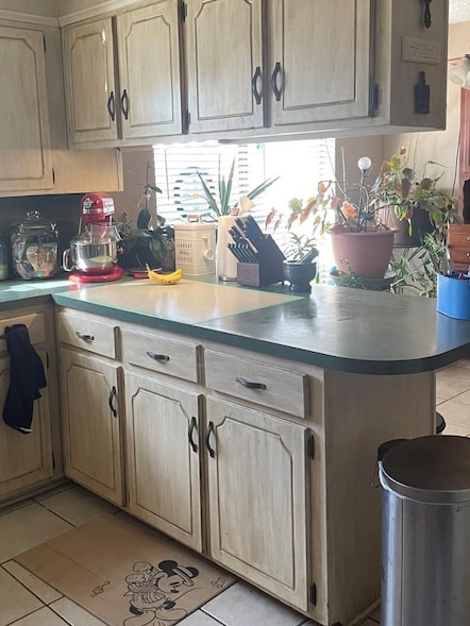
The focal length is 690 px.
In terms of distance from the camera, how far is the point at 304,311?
245 cm

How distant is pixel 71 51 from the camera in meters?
3.23

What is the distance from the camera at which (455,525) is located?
181cm

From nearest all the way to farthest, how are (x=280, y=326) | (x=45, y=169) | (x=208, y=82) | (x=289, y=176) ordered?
(x=280, y=326)
(x=208, y=82)
(x=45, y=169)
(x=289, y=176)

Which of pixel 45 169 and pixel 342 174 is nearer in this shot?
pixel 45 169

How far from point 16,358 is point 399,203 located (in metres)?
2.52

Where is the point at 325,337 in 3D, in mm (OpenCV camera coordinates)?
(271, 72, 2078)

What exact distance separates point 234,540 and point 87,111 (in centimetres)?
205

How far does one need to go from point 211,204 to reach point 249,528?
234 cm

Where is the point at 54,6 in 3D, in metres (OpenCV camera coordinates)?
(-0.87, -1.47, 3.23)

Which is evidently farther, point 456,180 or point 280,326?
point 456,180

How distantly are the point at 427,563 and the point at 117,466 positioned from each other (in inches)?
52.5

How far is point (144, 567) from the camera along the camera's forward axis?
2514mm

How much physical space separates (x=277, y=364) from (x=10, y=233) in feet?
6.17

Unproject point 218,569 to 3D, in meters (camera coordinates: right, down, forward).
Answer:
(-0.06, 0.90, 2.48)

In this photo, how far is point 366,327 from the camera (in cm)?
219

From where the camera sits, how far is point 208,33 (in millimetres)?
2645

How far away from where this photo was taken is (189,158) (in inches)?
166

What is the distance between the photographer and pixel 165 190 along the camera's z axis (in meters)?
4.05

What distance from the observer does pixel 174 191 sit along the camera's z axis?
13.6ft

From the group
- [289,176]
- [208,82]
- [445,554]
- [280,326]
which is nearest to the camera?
[445,554]

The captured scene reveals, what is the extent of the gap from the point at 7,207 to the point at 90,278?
0.62m

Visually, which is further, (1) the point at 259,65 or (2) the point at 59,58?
(2) the point at 59,58
